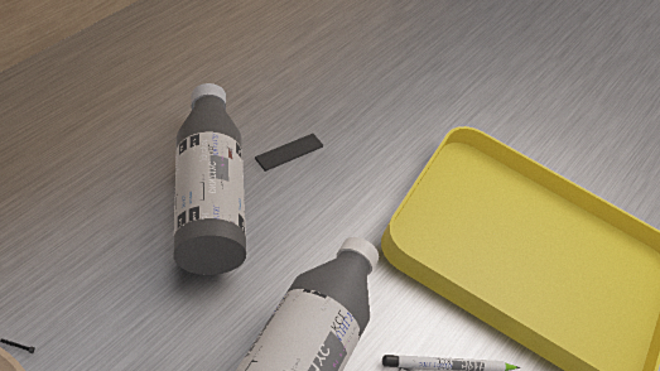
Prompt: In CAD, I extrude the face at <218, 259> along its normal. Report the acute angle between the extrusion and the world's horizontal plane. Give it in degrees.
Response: 0°.

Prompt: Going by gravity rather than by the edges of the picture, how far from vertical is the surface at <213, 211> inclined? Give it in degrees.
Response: 89°.

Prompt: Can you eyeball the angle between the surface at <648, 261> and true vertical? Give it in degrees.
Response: 90°.

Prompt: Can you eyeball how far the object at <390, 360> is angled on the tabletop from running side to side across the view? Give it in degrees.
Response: 5°.

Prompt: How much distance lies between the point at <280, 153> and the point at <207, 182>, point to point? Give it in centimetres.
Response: 11.9 cm.

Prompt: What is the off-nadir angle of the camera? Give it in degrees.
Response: 42°.

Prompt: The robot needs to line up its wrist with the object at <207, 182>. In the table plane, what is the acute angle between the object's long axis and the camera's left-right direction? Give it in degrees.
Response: 84°.

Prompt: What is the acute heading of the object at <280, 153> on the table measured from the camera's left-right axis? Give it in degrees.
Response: 38°.

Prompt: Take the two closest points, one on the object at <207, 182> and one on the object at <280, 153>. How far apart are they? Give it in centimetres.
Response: 2.4 cm.

